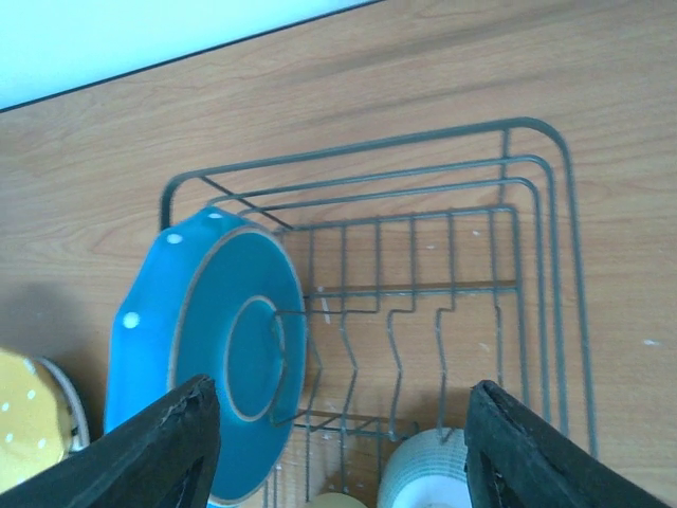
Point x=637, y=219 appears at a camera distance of 28 centimeters.
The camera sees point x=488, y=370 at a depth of 30 centimeters.
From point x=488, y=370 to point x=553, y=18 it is 27 centimeters.
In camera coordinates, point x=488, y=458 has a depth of 8 centimeters.
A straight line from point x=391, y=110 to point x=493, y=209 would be 12 centimeters long.
